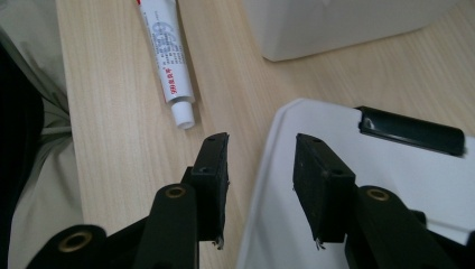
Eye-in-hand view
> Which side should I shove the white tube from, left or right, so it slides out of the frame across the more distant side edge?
left
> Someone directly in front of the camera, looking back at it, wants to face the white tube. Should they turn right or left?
right
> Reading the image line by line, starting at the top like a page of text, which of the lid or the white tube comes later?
the lid
